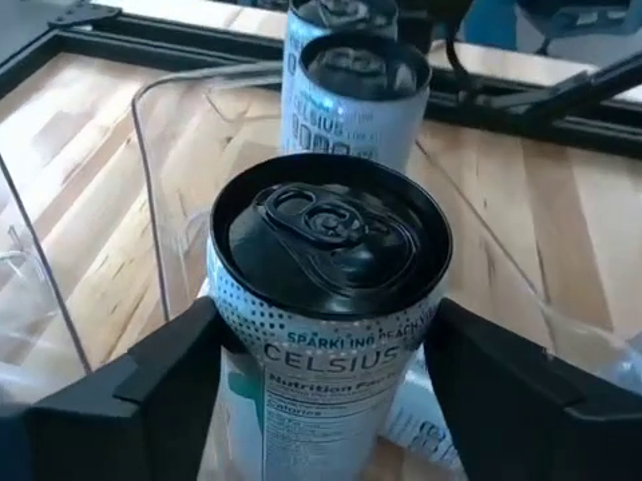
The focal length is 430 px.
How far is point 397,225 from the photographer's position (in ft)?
0.33

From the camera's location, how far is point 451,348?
9.0 cm

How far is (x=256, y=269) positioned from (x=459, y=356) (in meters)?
0.04

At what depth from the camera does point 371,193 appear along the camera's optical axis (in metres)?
0.11

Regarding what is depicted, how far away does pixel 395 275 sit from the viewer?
90 mm

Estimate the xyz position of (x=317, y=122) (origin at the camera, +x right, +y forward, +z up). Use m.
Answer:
(-0.002, 0.206, 0.056)

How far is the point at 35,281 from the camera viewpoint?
27.5 centimetres

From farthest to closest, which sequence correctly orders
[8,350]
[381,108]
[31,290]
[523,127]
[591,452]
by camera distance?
1. [523,127]
2. [31,290]
3. [8,350]
4. [381,108]
5. [591,452]

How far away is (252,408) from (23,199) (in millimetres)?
313

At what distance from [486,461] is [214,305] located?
0.200ft

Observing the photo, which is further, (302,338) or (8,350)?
(8,350)

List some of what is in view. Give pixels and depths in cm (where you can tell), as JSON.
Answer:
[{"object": "upright can", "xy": [327, 307], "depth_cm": 8.2}, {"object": "clear bin wall", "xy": [161, 174]}]

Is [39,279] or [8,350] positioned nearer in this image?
[8,350]

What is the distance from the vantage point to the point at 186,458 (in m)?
0.07

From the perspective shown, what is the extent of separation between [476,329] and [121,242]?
27.9cm

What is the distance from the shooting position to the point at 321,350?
3.35 inches

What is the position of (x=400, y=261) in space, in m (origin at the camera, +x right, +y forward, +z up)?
(0.017, 0.093, -0.004)

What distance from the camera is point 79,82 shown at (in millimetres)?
429
